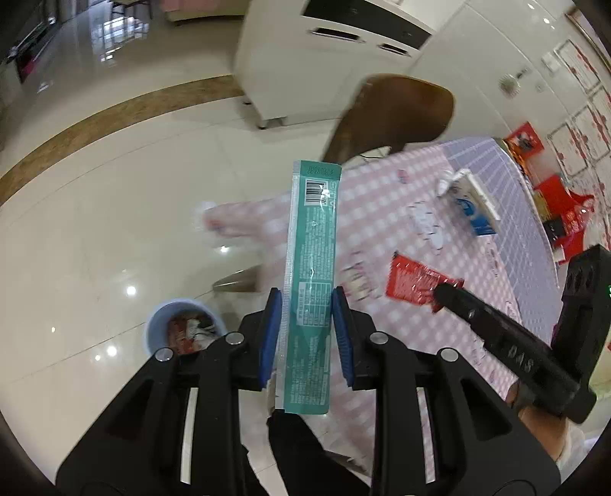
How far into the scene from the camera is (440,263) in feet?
0.961

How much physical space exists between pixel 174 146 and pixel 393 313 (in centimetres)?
116.7

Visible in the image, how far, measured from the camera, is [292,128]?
4.174 ft

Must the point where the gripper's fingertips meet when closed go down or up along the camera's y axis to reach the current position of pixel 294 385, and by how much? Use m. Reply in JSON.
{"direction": "down", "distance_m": 0.053}

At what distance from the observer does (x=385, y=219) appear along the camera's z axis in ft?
0.909

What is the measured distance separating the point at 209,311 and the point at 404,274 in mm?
559

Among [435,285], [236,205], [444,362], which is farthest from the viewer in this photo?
[236,205]

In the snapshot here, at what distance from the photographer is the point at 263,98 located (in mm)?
1046

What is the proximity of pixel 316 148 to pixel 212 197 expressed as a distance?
25.74 inches

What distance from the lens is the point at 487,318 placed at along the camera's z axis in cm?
11.3

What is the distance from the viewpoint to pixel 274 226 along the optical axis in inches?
8.66

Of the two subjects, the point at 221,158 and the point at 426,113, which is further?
the point at 221,158

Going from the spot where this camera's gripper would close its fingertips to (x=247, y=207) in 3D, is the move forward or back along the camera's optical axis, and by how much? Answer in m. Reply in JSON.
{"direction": "forward", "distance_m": 0.109}

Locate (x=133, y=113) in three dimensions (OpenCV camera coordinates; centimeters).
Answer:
(-99.0, -69.2, 93.9)

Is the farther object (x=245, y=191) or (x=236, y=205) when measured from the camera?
(x=245, y=191)

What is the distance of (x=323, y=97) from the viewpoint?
3.812ft

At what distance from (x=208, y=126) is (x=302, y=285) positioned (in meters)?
1.236

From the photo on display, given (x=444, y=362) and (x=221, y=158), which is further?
(x=221, y=158)

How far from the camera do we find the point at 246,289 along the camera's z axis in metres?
0.544

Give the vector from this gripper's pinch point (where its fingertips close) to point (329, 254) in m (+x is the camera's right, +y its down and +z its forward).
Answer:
(0.013, -0.023, 0.004)

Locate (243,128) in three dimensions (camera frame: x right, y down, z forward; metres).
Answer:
(-0.344, -0.574, 1.152)

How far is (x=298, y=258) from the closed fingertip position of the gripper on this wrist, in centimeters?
2.2

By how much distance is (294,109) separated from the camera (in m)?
1.168

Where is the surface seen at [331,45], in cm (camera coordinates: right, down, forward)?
(10.7, -83.8, 79.2)

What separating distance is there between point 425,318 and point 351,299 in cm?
11.3

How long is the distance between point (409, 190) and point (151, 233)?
925mm

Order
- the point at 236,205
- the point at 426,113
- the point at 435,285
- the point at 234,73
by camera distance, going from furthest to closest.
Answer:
the point at 234,73
the point at 426,113
the point at 236,205
the point at 435,285
